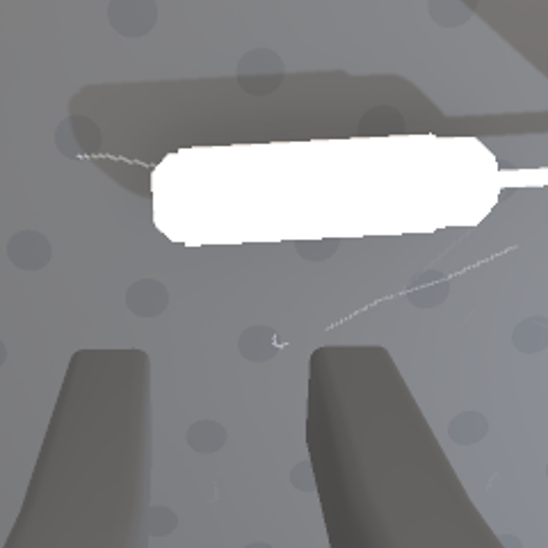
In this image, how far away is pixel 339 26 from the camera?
15.1 centimetres

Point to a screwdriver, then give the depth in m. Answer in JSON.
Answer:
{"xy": [364, 186], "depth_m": 0.147}

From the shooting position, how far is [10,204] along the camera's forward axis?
0.158m

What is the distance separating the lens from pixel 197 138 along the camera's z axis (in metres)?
0.156

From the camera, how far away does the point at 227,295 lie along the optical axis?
0.561 feet

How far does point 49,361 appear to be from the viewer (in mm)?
173

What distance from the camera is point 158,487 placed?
0.621 feet

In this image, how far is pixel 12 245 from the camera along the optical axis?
0.529ft
